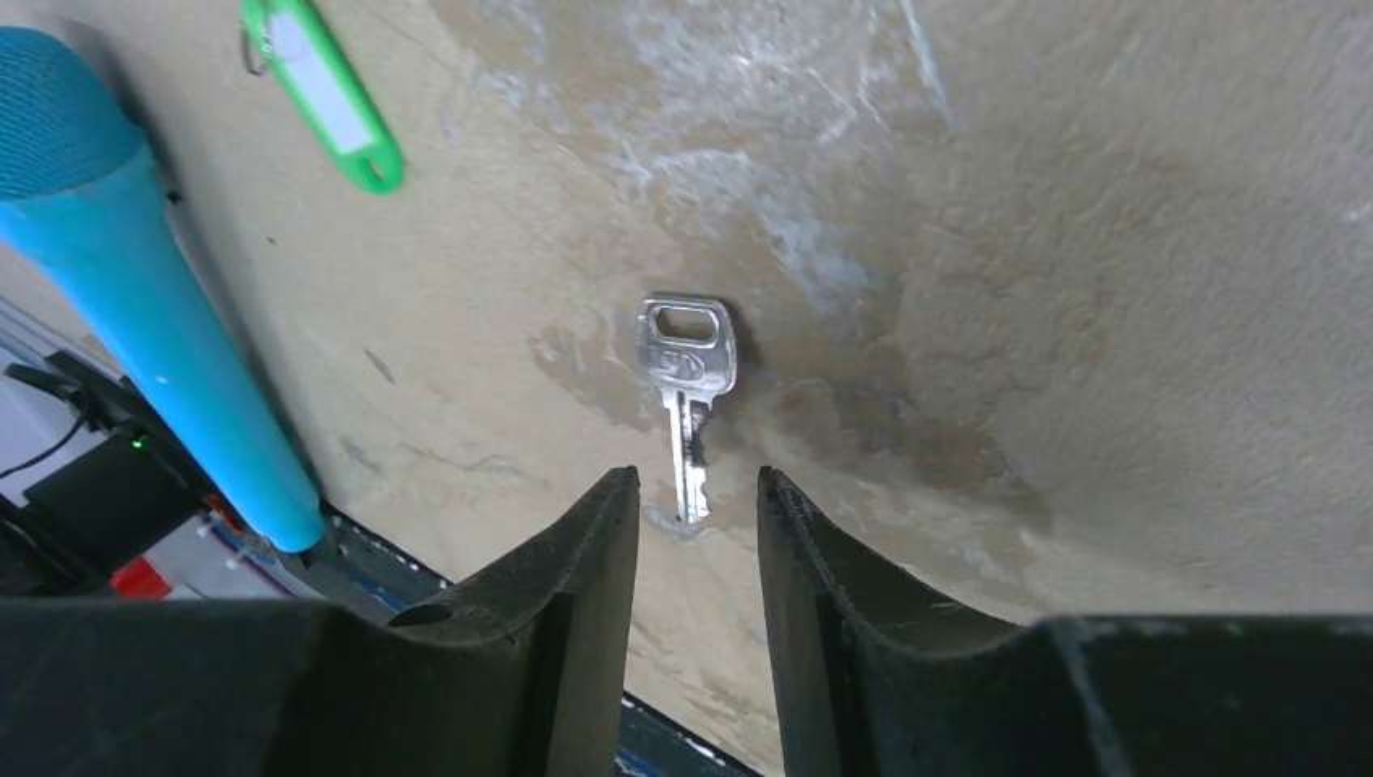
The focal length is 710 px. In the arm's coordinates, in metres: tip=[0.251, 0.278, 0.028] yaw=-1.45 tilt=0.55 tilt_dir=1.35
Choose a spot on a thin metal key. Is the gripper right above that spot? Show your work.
Thin metal key: pixel (688, 360)
Where the gripper would land: (745, 452)
Offset right in the image ~ -0.011 m
Offset up in the image ~ 0.027 m
Image right, in the arm's axes = (cos(yaw), sin(yaw)) = (cos(-1.45), sin(-1.45)) = (0.121, -0.993)
Image up, in the arm's axes = (-sin(yaw), cos(yaw)) = (0.993, 0.121)
Move = offset right * image right + offset up * image up = -0.011 * (0.121, -0.993) + 0.027 * (0.993, 0.121) = (0.025, 0.014) m
Target = tip + move = (0.251, 0.278) + (0.025, 0.014) = (0.276, 0.292) m
Distance to move = sqrt(0.025**2 + 0.014**2) = 0.029 m
Lined up (within 0.02 m)? 0.029 >= 0.02, so no
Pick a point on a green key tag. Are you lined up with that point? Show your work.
Green key tag: pixel (293, 63)
Where the gripper would land: (745, 452)
Offset right in the image ~ -0.110 m
Offset up in the image ~ 0.077 m
Image right, in the arm's axes = (cos(yaw), sin(yaw)) = (cos(-1.45), sin(-1.45)) = (0.121, -0.993)
Image up, in the arm's axes = (-sin(yaw), cos(yaw)) = (0.993, 0.121)
Move = offset right * image right + offset up * image up = -0.110 * (0.121, -0.993) + 0.077 * (0.993, 0.121) = (0.063, 0.119) m
Target = tip + move = (0.251, 0.278) + (0.063, 0.119) = (0.314, 0.397) m
Distance to move = sqrt(0.063**2 + 0.119**2) = 0.135 m
Lined up (within 0.02 m)? 0.135 >= 0.02, so no
